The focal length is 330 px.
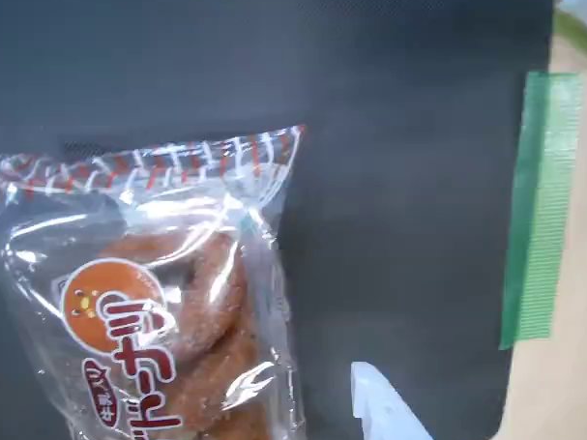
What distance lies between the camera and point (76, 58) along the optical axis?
12.3cm

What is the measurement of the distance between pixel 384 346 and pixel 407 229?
0.06 metres

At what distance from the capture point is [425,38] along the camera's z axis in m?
0.14

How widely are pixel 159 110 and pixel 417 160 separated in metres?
0.11

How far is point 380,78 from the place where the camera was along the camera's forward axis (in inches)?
5.60

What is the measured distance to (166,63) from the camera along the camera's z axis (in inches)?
5.08

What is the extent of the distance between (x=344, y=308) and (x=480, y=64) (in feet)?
0.39

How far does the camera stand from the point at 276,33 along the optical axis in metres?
0.13

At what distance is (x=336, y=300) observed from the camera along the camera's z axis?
0.525 ft

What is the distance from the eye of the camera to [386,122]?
146 mm

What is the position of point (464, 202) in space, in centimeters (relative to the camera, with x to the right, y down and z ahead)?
(7.8, -0.8, 16.0)

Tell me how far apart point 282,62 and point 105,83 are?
0.224 ft

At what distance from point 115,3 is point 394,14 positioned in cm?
10.4

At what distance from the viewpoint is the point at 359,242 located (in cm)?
15.6

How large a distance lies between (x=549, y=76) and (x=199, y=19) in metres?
0.15

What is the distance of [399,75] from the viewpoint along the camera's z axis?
0.470 feet

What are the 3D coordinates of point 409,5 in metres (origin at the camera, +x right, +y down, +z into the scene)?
(0.044, -0.082, 0.138)

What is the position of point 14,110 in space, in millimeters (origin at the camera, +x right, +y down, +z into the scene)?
(-107, -42, 124)
